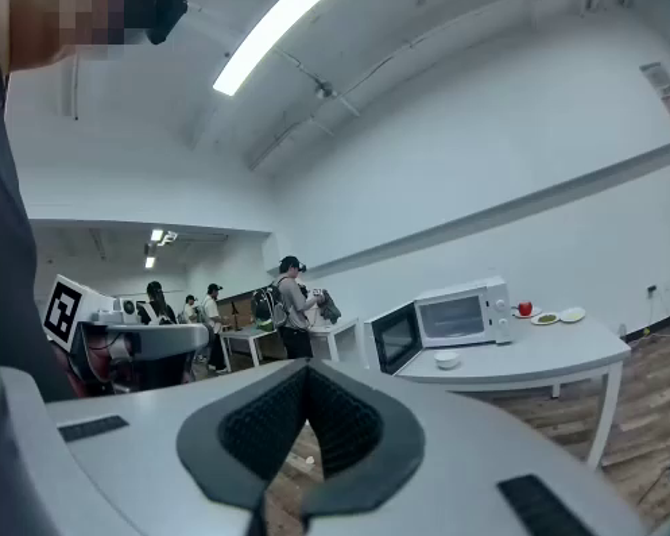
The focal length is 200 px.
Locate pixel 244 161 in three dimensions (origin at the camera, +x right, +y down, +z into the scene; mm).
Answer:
(-1392, -1684, 2766)

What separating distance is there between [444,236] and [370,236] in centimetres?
76.9

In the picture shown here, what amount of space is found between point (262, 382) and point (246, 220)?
288.5cm

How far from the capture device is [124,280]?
130.80 inches

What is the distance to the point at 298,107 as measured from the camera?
2.063 m

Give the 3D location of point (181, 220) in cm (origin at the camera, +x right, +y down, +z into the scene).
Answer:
(-173.0, -53.6, 188.9)

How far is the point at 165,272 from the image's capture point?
161.68 inches

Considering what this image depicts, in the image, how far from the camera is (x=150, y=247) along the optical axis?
12.358 feet

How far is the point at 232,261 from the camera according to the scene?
13.147 ft

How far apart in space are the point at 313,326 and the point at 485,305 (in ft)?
6.076

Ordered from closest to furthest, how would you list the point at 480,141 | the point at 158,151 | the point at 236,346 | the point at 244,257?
the point at 480,141 → the point at 158,151 → the point at 244,257 → the point at 236,346

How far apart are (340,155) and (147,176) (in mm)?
2328

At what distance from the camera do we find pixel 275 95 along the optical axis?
183.8 centimetres

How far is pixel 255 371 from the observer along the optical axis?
0.089m

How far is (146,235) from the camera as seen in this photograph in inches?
134.78

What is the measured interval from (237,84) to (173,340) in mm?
2002

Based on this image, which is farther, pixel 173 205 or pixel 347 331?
pixel 347 331

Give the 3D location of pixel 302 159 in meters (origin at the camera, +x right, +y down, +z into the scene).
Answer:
(-0.455, -1.597, 2.753)

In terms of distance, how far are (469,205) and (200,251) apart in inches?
217.44

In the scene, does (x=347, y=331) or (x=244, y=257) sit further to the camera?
(x=244, y=257)

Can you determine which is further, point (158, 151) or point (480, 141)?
point (158, 151)

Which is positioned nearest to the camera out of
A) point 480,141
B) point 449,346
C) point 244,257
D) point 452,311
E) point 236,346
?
point 449,346

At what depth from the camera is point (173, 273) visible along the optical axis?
426.4cm
